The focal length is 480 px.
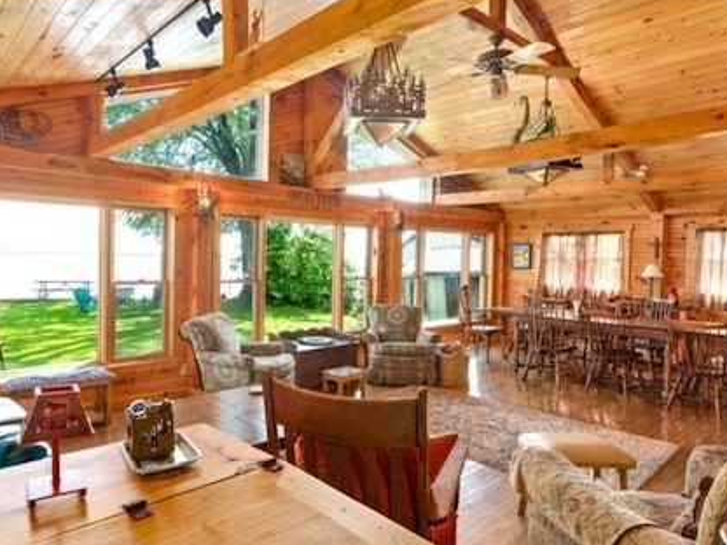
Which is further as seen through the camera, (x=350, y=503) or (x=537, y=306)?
(x=537, y=306)

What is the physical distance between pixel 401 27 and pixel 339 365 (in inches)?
161

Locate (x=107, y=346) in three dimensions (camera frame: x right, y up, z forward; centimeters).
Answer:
(-262, -76, 461)

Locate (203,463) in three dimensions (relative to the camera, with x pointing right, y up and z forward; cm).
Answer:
(-46, -54, 131)

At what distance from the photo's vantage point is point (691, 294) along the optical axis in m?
7.82

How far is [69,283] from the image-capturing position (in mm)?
4475

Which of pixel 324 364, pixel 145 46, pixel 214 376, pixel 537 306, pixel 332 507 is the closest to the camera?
pixel 332 507

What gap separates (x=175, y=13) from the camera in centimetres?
299

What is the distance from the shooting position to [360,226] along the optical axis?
23.5 ft

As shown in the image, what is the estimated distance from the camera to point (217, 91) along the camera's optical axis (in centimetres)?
260

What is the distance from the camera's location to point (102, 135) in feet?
13.4

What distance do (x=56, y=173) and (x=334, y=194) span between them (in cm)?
347

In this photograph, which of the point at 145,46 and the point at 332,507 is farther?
the point at 145,46

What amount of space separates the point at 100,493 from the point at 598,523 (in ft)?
4.90

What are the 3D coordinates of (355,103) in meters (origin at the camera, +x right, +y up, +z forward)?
(-0.07, 1.11, 3.24)

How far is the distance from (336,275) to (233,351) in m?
2.55

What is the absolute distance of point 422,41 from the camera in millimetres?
6152

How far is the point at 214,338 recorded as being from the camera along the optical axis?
178 inches

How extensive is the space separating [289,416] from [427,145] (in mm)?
7063

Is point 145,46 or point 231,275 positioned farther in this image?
point 231,275

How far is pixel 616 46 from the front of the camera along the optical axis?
5.52 m

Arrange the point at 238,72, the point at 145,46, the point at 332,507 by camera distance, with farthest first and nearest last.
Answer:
the point at 145,46
the point at 238,72
the point at 332,507

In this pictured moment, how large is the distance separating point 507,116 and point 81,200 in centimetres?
541
